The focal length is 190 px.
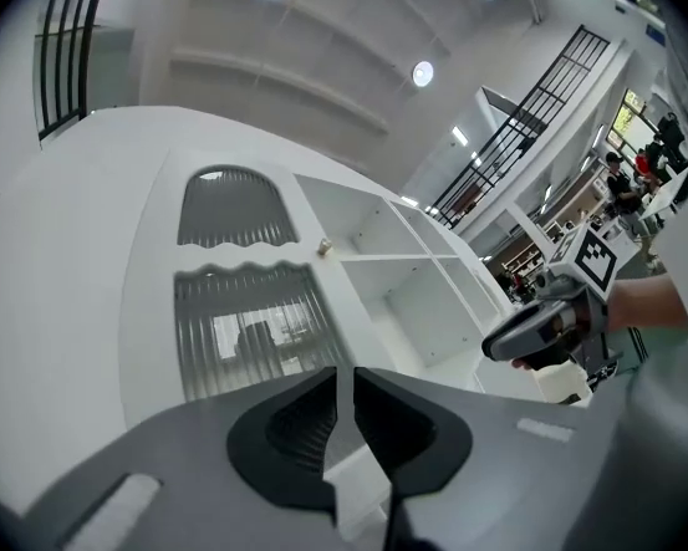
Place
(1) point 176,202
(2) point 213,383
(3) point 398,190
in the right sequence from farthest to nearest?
(3) point 398,190
(1) point 176,202
(2) point 213,383

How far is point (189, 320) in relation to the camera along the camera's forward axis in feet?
0.505

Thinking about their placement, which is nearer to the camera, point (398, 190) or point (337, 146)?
point (337, 146)

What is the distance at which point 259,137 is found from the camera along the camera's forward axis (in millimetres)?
1115

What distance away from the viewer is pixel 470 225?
340.2cm

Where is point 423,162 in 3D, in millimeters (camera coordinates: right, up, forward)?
(2148, 3073, 4432)

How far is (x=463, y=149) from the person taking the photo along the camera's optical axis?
4.559m

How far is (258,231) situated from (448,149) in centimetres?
631.9

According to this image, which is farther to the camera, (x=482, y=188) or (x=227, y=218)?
(x=482, y=188)

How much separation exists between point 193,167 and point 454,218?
15.729ft

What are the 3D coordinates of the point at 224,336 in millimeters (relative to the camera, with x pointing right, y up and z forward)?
(-121, -61, 165)

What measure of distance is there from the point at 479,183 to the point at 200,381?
16.015 feet

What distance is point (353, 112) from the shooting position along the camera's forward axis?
11.739ft

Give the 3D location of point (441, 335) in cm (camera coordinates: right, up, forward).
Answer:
(31.4, -19.2, 55.1)

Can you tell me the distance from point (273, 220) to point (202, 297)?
174 millimetres

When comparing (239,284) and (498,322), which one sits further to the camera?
(498,322)

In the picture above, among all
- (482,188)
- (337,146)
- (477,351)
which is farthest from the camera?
(337,146)

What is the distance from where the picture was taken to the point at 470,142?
437.4 centimetres

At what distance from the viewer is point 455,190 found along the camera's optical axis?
12.552ft

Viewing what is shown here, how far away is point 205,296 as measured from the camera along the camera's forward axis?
17.7cm

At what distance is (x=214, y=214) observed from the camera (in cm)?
24.6

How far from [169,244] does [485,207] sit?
4.362 metres

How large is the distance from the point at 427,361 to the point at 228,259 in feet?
2.158
